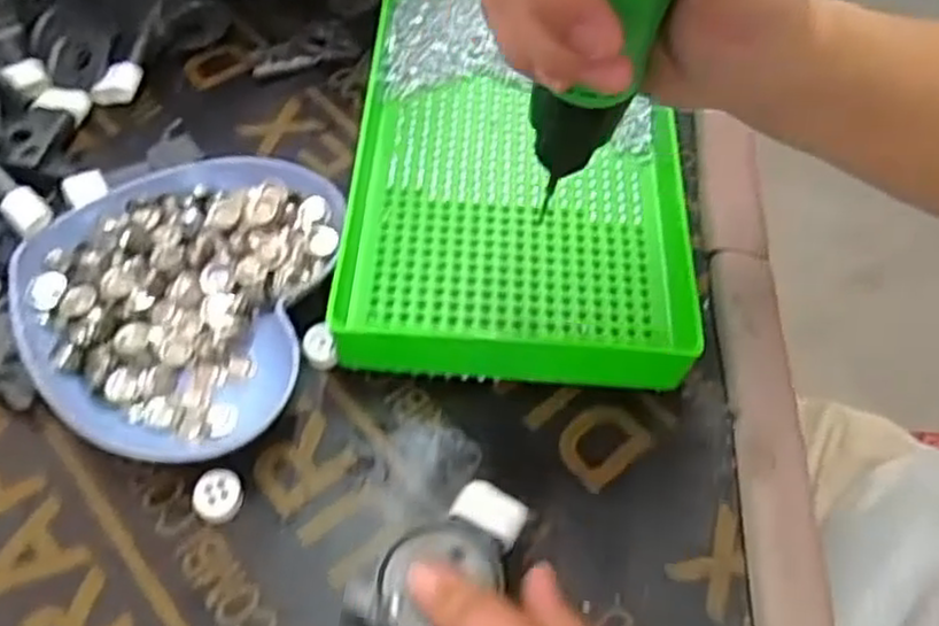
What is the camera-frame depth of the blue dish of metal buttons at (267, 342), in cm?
35.6
